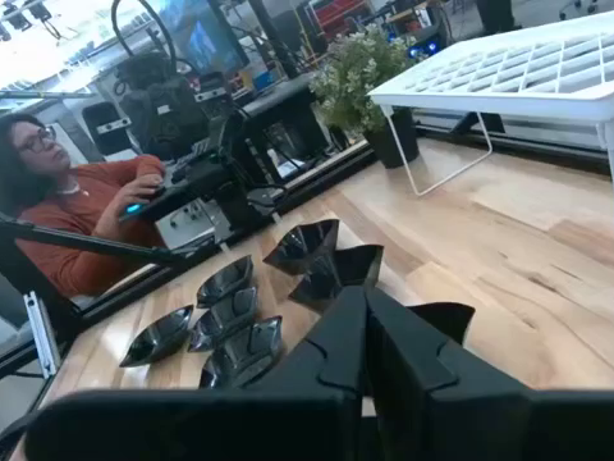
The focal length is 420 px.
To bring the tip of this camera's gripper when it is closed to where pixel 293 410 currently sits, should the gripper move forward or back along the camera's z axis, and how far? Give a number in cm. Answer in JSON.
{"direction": "back", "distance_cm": 7.3}

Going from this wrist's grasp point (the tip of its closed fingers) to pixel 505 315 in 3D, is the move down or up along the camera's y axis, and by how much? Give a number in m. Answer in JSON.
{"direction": "down", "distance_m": 0.048}

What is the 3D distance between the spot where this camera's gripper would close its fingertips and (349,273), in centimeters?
31.8

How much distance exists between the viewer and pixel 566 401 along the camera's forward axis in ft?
0.112

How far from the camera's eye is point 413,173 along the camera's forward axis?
63.7 cm

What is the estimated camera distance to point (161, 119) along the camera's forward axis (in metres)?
0.558

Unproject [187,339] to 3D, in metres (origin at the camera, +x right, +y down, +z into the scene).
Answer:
(-0.148, 0.136, 0.522)

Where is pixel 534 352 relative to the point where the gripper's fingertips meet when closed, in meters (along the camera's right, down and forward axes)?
(0.143, 0.066, 0.171)

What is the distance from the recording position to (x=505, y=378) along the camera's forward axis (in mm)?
61

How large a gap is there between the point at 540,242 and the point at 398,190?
26.5 cm

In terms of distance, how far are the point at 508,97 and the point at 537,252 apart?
6.25 inches

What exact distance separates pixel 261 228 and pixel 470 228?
0.416 m

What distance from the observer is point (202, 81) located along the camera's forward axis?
1.889ft

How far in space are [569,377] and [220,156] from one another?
0.588 metres

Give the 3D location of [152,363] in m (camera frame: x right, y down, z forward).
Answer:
(-0.193, 0.166, 0.527)

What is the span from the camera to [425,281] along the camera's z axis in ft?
1.320

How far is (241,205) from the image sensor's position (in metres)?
0.747

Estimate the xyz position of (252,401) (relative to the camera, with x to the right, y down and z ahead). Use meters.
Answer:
(-0.005, 0.014, 0.035)

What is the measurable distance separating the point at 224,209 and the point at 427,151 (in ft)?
1.196

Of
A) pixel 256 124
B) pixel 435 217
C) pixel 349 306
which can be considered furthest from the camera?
pixel 256 124

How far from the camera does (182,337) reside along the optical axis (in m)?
0.531

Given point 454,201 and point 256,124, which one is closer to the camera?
point 454,201

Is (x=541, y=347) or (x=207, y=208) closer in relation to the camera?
(x=541, y=347)

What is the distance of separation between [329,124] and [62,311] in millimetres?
571

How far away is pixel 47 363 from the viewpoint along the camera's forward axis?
65.0cm

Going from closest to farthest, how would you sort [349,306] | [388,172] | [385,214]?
[349,306]
[385,214]
[388,172]

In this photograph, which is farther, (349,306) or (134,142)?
(134,142)
